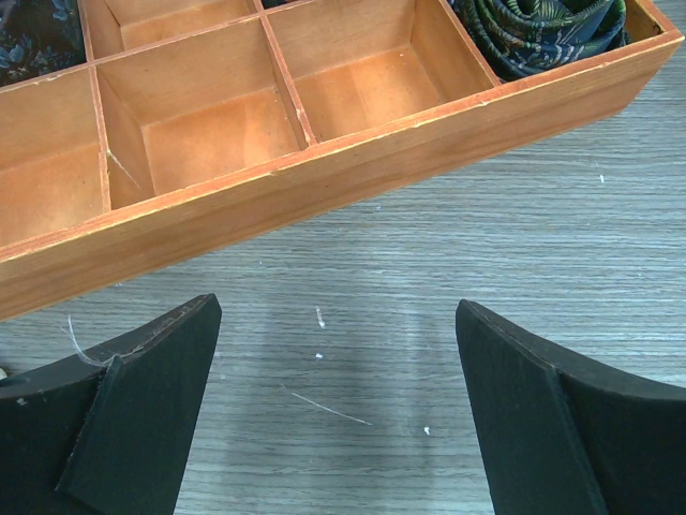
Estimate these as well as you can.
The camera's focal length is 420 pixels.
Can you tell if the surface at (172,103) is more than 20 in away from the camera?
No
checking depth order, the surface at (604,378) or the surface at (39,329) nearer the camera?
The surface at (604,378)
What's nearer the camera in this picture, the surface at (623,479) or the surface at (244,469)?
The surface at (623,479)
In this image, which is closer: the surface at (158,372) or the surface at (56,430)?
The surface at (56,430)
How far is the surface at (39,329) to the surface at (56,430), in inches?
6.5 in
